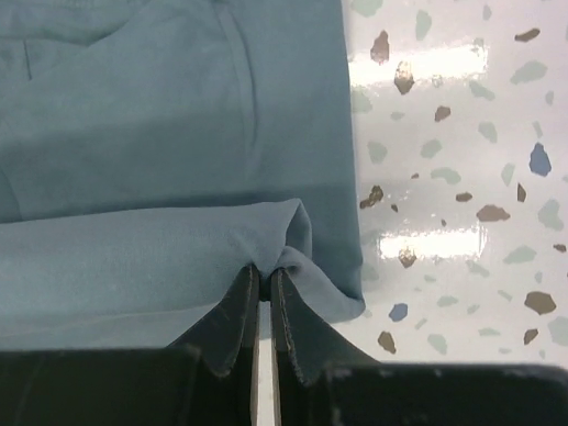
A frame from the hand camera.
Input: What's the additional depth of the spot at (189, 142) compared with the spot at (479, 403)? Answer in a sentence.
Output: The front-to-back separation from the spot at (479, 403) back to the spot at (189, 142) is 10.9 inches.
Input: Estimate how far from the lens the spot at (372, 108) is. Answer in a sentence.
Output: As far as I can tell, the spot at (372, 108) is 11.4 inches from the camera.
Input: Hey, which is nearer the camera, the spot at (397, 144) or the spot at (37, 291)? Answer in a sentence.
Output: From the camera's viewpoint, the closer of the spot at (397, 144) and the spot at (37, 291) is the spot at (37, 291).
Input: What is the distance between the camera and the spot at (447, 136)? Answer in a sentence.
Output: In camera coordinates, the spot at (447, 136) has a depth of 11.3 inches.
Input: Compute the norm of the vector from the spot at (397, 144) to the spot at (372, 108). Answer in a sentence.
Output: In the real scene, the spot at (397, 144) and the spot at (372, 108) are separated by 1.1 inches, point to point.
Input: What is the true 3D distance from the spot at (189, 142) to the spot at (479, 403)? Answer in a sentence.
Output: The vector from the spot at (189, 142) to the spot at (479, 403) has a length of 11.7 inches.
